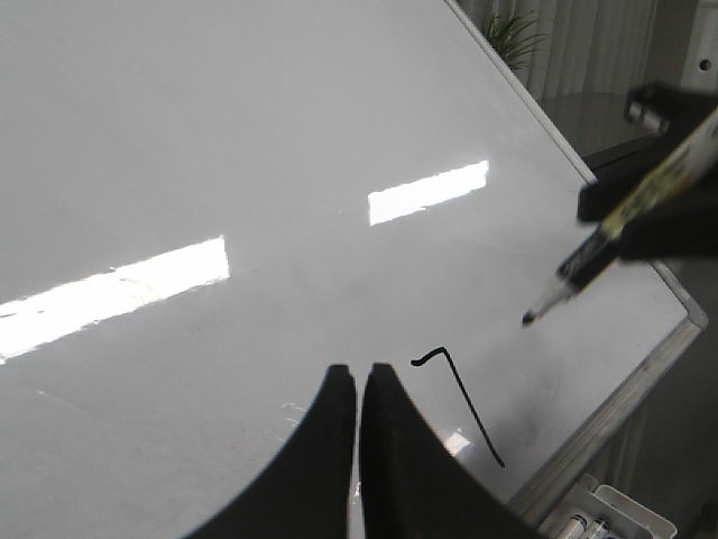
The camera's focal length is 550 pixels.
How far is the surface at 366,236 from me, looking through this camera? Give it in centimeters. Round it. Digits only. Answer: 37
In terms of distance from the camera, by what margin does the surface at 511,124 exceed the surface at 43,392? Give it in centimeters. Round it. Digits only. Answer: 33
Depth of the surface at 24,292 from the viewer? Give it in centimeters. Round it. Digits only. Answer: 23
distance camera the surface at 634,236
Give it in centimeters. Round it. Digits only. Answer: 23
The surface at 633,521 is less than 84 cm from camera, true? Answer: Yes.
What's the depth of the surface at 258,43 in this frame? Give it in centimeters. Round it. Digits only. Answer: 41
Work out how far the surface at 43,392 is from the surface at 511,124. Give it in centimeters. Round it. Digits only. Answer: 46
